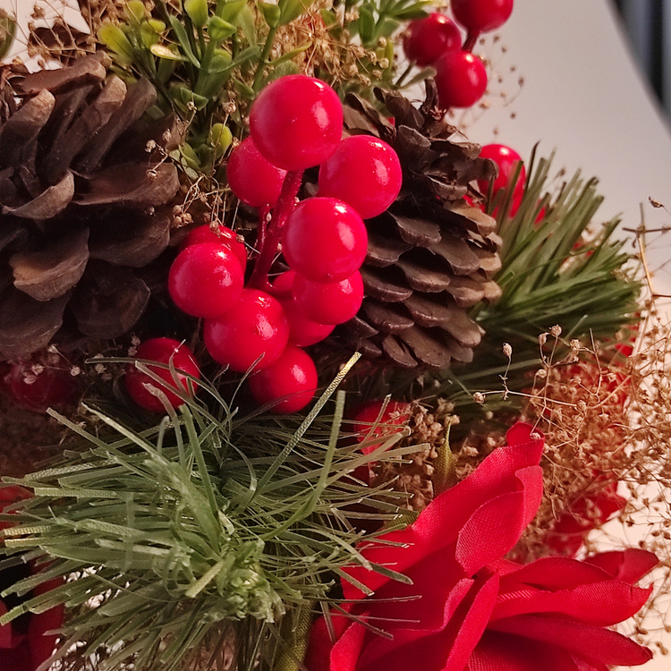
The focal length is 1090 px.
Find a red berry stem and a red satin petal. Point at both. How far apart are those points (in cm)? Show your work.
Red berry stem: at (276, 231), depth ≈ 14.6 cm
Red satin petal: at (577, 603), depth ≈ 15.5 cm
Offset in the image plane ≈ 6.7 cm
Depth offset = 15.5 − 14.6 = 0.9 cm
Total distance = √(offset in the image plane² + depth offset²) = √(6.7² + 0.9²) = 6.8 cm
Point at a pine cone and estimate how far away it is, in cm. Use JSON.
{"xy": [424, 242], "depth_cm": 16.1}
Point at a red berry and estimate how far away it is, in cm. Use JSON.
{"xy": [296, 122], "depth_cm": 13.0}
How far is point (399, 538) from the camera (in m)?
0.154
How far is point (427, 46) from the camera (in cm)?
20.0
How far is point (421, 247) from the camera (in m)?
0.165
